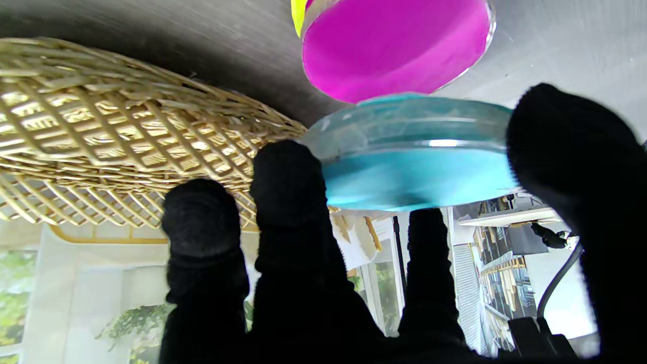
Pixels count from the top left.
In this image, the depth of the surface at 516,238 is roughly 273.7 centimeters.
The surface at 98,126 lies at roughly 13.5 centimeters from the camera.
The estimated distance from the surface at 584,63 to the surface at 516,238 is 312.7 centimeters.
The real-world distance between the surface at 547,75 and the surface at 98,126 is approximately 30.4 centimeters.
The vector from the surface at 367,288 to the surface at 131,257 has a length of 83.8 centimeters.
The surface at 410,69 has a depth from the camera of 13.0 centimeters.
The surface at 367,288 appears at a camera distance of 110.8 centimeters.
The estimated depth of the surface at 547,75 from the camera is 21.9 centimeters.
